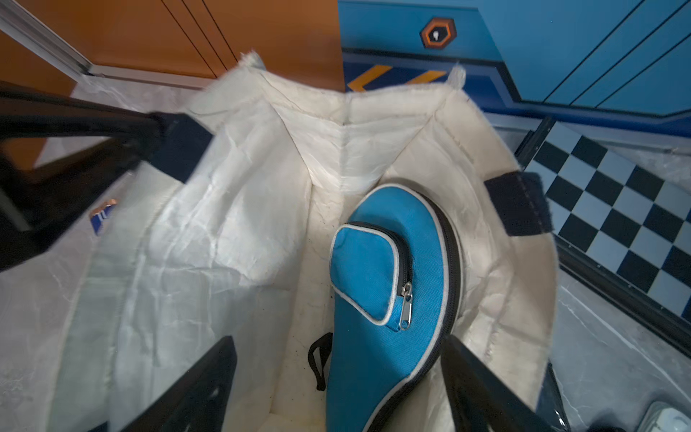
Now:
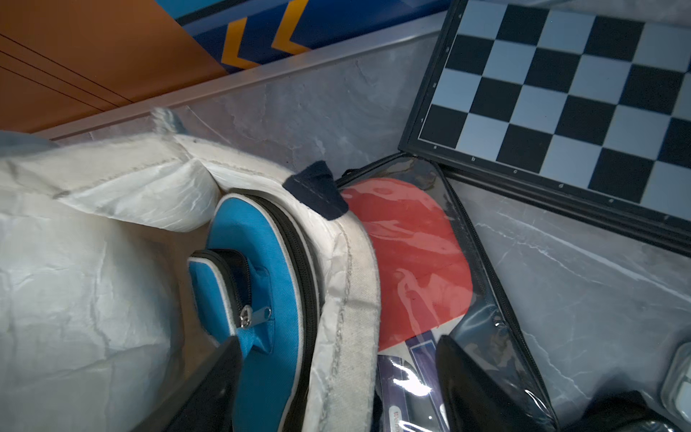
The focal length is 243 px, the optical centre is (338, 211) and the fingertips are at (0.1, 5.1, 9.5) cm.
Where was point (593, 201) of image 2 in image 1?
[617, 283]
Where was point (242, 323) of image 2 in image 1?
[403, 293]
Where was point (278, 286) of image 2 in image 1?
[423, 276]
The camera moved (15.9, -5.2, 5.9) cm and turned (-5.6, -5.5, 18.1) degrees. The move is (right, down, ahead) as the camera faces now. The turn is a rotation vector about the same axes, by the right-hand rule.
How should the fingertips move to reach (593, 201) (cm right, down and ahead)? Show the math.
In image 1: (617, 283)
Lens distortion: small
Corrected for the turn = (617, 283) rotated by (5.6, 5.5, -18.1) degrees = (682, 162)
Parallax in x = 682 - 593 = 89 px
Pixels from centre = 682 - 338 = 344 px
Depth = (focal length * move right - pixels from centre * move ahead) / parallax = (243 * 15.9 - 344 * 5.9) / 89 = (3863.7 - 2029.6) / 89 = 1834.1 / 89 = 20.6 cm
Right of the camera ~ 21.8 cm
Down from the camera ~ -0.8 cm
Offset = (right, down, depth) - fingertips = (21.8, -0.8, 20.6) - (0.1, 5.1, 9.5) = (21.7, -5.9, 11.1) cm
Between the fingers? no
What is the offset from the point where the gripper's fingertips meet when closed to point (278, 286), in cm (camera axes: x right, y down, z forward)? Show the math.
In image 1: (423, 276)
Lens distortion: small
Corrected for the turn = (423, 276) rotated by (5.6, 5.5, -18.1) degrees = (461, 220)
Parallax in x = 461 - 278 = 183 px
Pixels from centre = 461 - 338 = 123 px
Depth = (focal length * move right - pixels from centre * move ahead) / parallax = (243 * 15.9 - 123 * 5.9) / 183 = (3863.7 - 725.7) / 183 = 3138 / 183 = 17.1 cm
Right of the camera ~ -4.2 cm
Down from the camera ~ 4.9 cm
Offset = (right, down, depth) - fingertips = (-4.2, 4.9, 17.1) - (0.1, 5.1, 9.5) = (-4.3, -0.2, 7.6) cm
Between the fingers? no
